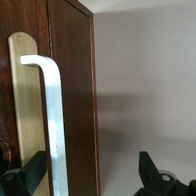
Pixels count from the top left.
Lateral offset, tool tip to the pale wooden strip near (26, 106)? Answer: From here, 5.9cm to the left.
